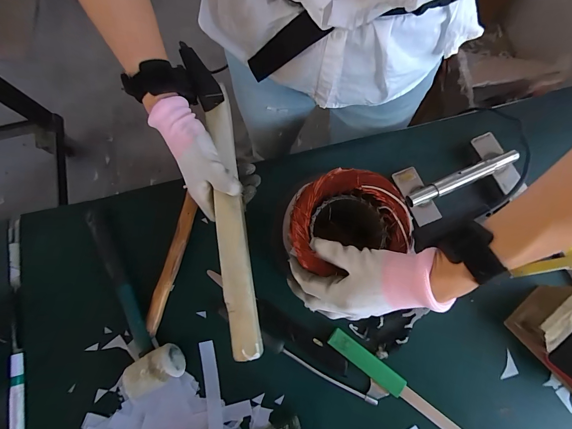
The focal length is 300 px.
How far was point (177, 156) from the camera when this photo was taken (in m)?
0.34

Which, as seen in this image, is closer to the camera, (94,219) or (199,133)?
(199,133)

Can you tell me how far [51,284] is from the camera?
440 millimetres

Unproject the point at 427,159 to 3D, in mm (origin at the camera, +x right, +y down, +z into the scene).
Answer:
(253, -98, 528)

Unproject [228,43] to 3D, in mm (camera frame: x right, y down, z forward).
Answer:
(-78, -233, 409)

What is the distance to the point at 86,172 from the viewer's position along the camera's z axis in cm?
120.7

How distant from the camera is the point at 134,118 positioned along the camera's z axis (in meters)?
1.39

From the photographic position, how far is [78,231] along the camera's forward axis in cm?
46.0

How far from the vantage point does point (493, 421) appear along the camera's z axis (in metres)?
0.40

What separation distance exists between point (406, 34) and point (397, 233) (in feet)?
0.73

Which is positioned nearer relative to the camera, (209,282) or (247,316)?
(247,316)

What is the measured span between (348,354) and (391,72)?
37.5cm

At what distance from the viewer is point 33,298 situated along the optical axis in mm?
436

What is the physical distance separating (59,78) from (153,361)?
1486 mm

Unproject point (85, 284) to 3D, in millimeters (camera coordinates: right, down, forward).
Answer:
(-298, 105, 447)

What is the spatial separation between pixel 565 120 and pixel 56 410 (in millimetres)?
922

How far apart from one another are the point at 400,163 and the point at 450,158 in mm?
83

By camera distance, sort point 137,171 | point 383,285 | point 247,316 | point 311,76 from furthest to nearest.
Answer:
point 137,171 > point 311,76 > point 247,316 > point 383,285

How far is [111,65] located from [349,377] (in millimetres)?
1676

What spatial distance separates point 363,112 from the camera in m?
0.52

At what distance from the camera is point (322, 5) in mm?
262

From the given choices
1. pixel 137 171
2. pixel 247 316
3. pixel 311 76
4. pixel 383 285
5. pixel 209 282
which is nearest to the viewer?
pixel 383 285

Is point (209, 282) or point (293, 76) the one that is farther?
point (209, 282)
